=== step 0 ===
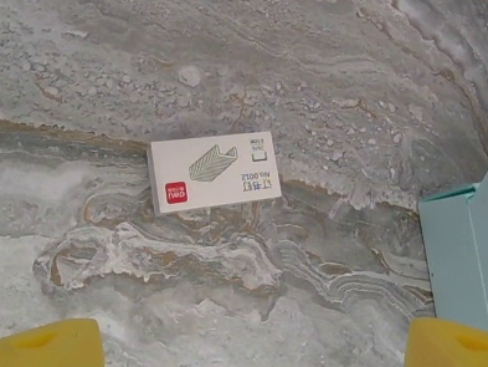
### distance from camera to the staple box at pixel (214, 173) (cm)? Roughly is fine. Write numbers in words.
twenty-one centimetres

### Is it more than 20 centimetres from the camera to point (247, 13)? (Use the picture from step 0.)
yes

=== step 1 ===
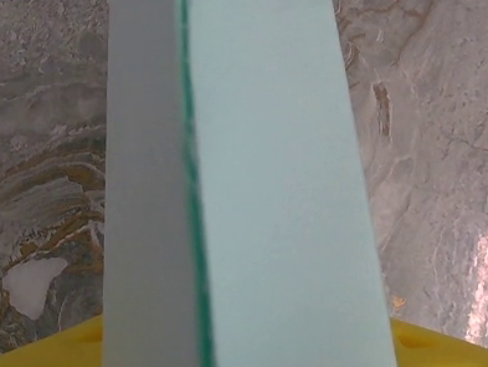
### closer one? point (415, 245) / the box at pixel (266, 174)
the box at pixel (266, 174)

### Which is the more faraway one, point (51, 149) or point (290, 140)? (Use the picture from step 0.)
point (290, 140)

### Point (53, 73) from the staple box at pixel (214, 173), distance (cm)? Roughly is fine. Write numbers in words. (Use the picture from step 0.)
eight centimetres

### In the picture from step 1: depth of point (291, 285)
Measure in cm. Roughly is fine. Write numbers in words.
six centimetres

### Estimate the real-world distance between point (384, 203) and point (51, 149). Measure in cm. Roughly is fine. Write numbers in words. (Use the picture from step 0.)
sixteen centimetres

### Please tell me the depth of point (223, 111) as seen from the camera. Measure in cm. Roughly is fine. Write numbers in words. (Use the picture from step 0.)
twenty-three centimetres

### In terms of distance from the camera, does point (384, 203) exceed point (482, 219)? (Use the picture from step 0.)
yes

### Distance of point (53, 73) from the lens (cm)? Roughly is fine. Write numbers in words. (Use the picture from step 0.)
twenty-one centimetres

